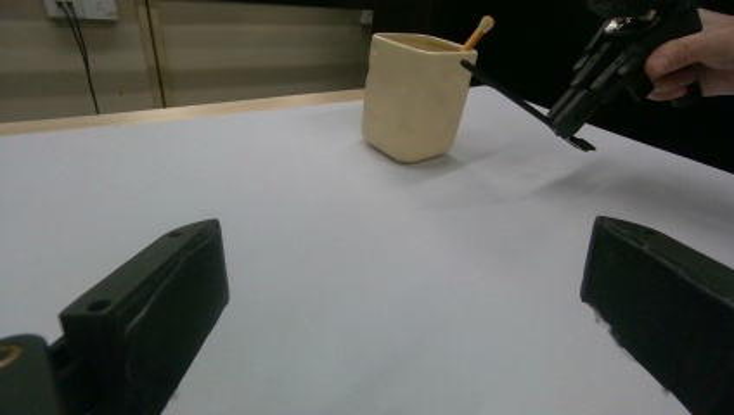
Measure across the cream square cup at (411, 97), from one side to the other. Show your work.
Real size ~ 10.0 cm
Edge pixels: (365, 86), (462, 111)
Size in the image = sqrt((462 - 365)**2 + (111 - 86)**2) = 100 px
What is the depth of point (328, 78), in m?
1.758
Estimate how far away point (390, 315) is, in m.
0.217
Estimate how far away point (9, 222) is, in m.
0.239
